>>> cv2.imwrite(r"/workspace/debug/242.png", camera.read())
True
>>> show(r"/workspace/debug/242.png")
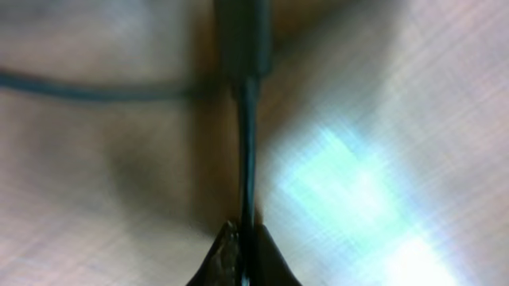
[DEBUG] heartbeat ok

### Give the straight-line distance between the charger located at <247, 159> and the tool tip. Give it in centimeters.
3.1

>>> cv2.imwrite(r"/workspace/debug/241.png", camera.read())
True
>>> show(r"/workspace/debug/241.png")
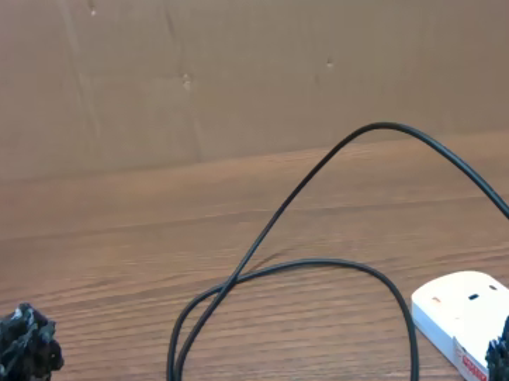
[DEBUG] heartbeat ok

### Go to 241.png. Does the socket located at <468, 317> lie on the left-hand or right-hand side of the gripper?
right

